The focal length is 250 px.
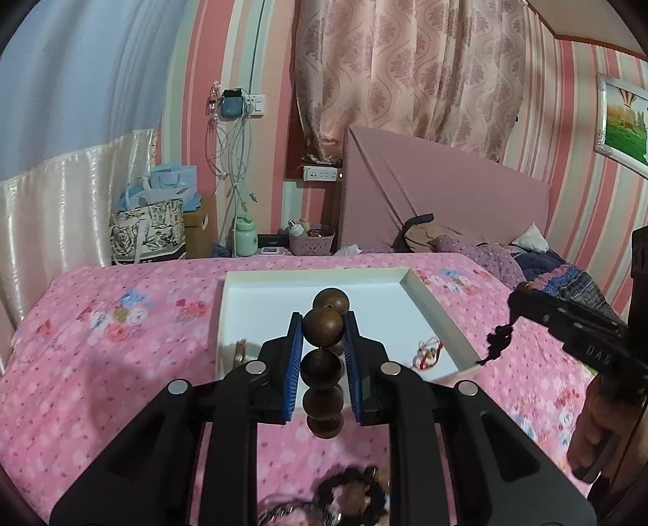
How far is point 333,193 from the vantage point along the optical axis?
111.6 cm

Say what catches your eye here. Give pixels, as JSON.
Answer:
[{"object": "wooden bead bracelet", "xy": [323, 358]}]

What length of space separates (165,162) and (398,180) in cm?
101.0

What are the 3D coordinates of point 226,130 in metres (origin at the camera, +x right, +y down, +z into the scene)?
(-0.388, -0.527, 0.861)

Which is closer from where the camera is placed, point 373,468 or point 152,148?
point 373,468

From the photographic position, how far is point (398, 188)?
1.074 metres

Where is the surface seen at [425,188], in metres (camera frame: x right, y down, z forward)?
(0.486, -0.354, 1.121)

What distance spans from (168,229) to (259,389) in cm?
68.9

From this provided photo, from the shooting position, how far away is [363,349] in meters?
0.089

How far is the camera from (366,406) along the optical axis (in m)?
0.064

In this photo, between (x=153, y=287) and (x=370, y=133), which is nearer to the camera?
(x=153, y=287)

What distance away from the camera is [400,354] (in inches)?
12.77

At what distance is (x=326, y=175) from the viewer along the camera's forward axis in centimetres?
103.9

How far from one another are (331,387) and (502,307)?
0.495 metres

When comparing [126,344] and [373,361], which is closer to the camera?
[373,361]

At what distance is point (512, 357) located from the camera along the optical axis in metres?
0.316

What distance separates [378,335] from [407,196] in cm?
90.4

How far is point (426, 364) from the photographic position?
31.1 cm
